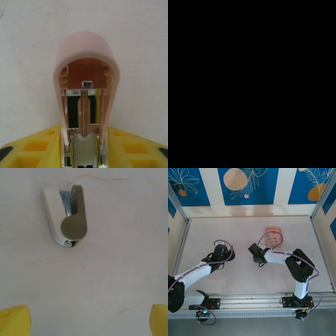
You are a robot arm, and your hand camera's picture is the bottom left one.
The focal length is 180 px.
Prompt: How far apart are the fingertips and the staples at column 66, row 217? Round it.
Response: Around 11 cm, I'd say.

